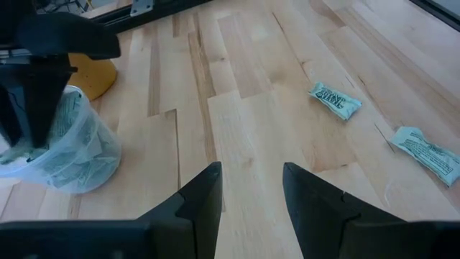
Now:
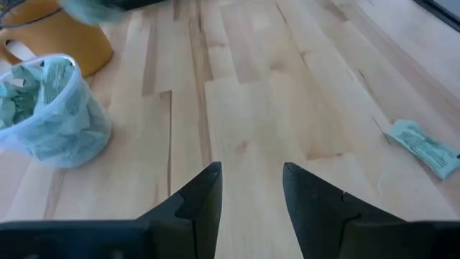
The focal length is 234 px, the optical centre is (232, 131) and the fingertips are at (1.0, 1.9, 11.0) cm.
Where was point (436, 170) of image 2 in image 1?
[441, 177]
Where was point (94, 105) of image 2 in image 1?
[104, 131]
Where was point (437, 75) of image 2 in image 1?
[438, 78]
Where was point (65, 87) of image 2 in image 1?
[76, 118]
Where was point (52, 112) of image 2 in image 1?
[66, 144]
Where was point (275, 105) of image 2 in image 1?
[278, 118]
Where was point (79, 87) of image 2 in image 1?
[89, 116]
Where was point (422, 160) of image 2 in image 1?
[427, 167]
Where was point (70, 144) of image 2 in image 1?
[84, 171]
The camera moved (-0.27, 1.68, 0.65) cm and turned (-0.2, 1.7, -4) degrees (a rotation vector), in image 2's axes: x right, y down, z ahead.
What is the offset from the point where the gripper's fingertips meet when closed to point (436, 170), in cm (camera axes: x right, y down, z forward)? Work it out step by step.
Match in image 1: (441, 177)
Lens distortion: small
Without the rotation = (441, 177) rotated by (0.2, -1.7, 4) degrees = (425, 189)
Shift in y = 189 - 170 = 19 px
Pixels from centre = 189 - 131 = 58 px
Depth = (focal length * move down - pixels from centre * move ahead) / shift = (234 * 1.68 - 58 * 0.65) / 19 = (393.12 - 37.7) / 19 = 355.42 / 19 = 18.7 cm
Right of the camera ≈ 16.6 cm
Down from the camera ≈ 3.2 cm
From the fingertips = (right, down, depth) - fingertips = (16.6, 3.2, 18.7) - (1.0, 1.9, 11.0) = (15.6, 1.3, 7.7) cm
Between the fingers? no
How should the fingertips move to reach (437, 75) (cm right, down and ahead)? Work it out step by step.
Match in image 1: (438, 78)
Lens distortion: small
Without the rotation = (438, 78) rotated by (0.2, -1.7, 4) degrees = (429, 92)
Shift in y = 92 - 75 = 17 px
Pixels from centre = 92 - 131 = -39 px
Depth = (focal length * move down - pixels from centre * move ahead) / shift = (234 * 1.68 - (-39) * 0.65) / 17 = (393.12 - (-25.35)) / 17 = 418.47 / 17 = 24.6 cm
Right of the camera ≈ 21.9 cm
Down from the camera ≈ -6.0 cm
From the fingertips = (right, down, depth) - fingertips = (21.9, -6.0, 24.6) - (1.0, 1.9, 11.0) = (20.9, -7.9, 13.6) cm
Between the fingers? no
